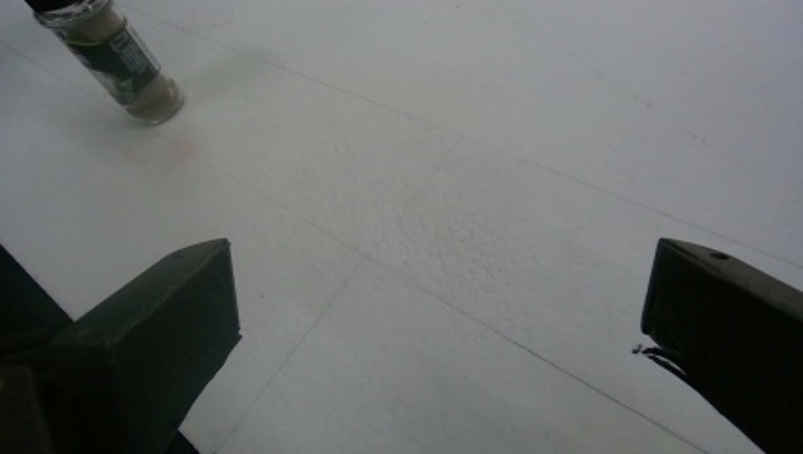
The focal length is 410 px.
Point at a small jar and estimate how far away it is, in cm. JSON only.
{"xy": [89, 27], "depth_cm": 22.7}
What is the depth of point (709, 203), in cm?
20.0
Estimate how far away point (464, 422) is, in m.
0.163
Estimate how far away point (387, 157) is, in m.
0.241
